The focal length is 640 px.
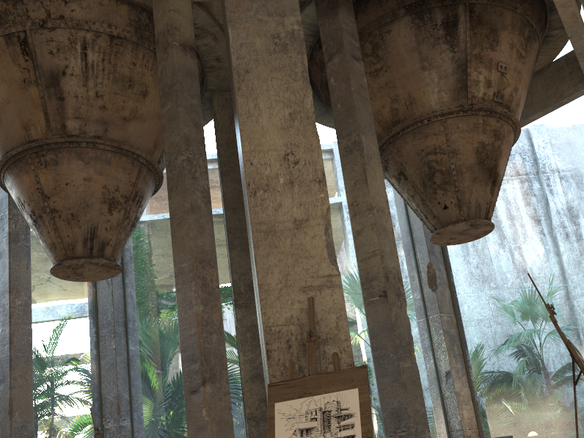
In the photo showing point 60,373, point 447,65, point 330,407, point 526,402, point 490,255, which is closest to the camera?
point 330,407

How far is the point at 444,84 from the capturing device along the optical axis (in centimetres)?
791

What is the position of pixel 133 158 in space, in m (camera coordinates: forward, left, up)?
(7.87, 1.89, 0.70)

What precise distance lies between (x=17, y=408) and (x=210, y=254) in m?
4.10

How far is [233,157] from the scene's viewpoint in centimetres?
912

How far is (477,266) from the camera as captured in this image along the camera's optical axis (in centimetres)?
4886

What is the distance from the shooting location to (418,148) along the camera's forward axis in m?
8.09

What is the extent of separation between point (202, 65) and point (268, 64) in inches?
143

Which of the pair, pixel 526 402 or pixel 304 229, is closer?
pixel 304 229

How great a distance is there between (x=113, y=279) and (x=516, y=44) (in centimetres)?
679

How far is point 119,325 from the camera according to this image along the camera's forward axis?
10136mm

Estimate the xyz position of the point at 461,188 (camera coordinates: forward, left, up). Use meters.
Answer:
(7.97, -2.08, 0.37)

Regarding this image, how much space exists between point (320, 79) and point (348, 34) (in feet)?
5.14

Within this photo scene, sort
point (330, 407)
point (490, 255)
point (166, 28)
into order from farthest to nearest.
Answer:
1. point (490, 255)
2. point (166, 28)
3. point (330, 407)

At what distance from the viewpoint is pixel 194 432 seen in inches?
227

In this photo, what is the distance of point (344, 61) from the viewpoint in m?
7.31

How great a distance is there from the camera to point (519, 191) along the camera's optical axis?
52840 millimetres

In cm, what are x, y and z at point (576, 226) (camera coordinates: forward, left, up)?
(5070, -2242, -59)

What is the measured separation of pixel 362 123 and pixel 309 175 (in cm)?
212

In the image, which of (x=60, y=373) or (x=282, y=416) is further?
(x=60, y=373)

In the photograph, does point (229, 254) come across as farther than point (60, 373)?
No

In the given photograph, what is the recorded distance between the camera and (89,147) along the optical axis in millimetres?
7535

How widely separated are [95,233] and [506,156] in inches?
204
